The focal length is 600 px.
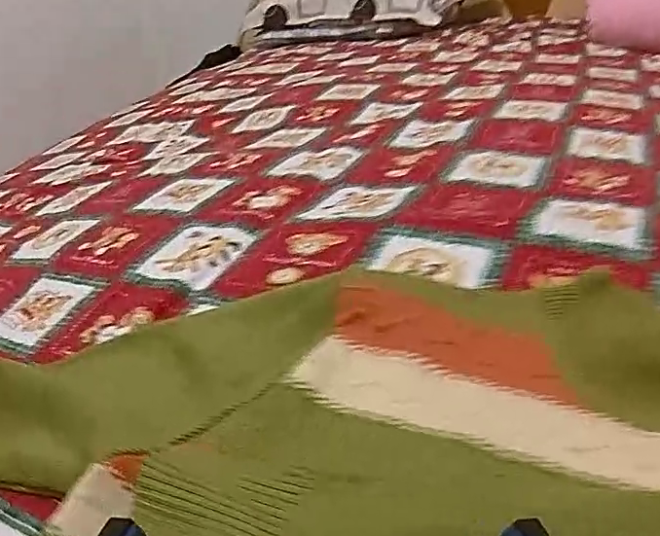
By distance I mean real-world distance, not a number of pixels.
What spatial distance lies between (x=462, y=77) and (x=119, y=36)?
5.537 ft

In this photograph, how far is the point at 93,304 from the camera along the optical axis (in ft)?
1.36

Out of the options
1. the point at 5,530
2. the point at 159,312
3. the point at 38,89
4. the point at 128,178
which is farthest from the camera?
the point at 38,89

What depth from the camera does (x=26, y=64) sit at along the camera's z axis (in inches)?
69.71

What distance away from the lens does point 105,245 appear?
49.5 cm

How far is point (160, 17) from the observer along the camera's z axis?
6.941ft

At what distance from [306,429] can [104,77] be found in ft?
7.04

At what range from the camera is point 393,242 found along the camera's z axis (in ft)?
1.33

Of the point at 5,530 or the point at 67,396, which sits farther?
the point at 67,396

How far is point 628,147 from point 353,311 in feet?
1.25

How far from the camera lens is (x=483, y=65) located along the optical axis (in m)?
0.93

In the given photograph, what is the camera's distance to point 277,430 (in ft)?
0.84

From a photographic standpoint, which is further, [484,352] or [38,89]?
[38,89]

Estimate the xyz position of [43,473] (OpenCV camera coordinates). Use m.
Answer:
(-0.137, 0.093, 0.248)

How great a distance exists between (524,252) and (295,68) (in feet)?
3.06

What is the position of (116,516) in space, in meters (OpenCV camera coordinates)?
(-0.087, 0.097, 0.214)

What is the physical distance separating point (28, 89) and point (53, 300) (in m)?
1.70

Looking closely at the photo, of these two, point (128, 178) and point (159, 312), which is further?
point (128, 178)

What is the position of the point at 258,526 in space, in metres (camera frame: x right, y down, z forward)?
(-0.025, 0.088, 0.190)

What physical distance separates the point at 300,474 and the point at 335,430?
1.12 inches

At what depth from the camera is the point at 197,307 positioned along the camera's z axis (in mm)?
387

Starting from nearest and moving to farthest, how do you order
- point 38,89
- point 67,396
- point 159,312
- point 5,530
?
1. point 5,530
2. point 67,396
3. point 159,312
4. point 38,89

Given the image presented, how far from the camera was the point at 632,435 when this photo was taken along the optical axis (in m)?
0.22
